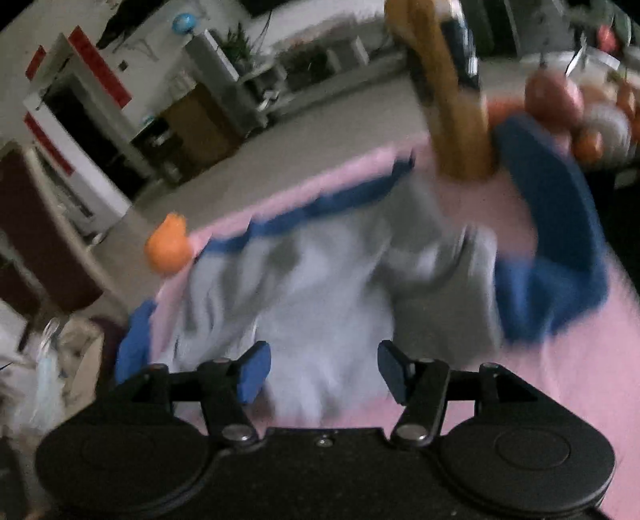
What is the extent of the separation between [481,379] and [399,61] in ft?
7.42

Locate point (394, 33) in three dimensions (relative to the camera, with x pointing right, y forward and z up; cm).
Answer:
(7.0, 22.1, 25.0)

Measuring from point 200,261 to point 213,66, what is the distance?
1.98 m

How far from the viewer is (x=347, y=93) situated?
6.057 feet

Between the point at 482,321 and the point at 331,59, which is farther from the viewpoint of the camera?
the point at 331,59

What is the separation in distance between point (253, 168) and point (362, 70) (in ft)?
3.35

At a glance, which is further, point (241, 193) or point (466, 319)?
point (241, 193)

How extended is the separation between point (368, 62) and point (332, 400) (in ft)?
6.79

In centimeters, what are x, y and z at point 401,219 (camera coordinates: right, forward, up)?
(7.9, 30.2, 6.1)

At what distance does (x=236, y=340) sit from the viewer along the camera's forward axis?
0.31 m

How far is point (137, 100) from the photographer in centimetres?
187.6

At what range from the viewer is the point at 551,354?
171mm

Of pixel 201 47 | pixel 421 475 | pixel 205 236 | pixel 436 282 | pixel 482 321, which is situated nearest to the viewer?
pixel 421 475

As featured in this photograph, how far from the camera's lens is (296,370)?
25.4 centimetres

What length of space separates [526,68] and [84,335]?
2.31 metres

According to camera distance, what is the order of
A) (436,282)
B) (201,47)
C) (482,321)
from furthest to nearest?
(201,47)
(436,282)
(482,321)

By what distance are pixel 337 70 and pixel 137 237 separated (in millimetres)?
2029

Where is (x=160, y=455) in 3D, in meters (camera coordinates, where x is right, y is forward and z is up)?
(-0.032, 0.043, -0.035)

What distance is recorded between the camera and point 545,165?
20.7 centimetres

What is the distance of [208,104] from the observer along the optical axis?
5.858ft

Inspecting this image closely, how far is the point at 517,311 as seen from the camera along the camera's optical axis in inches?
7.17

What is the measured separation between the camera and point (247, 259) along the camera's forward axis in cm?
38.7

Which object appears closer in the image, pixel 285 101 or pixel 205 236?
pixel 205 236
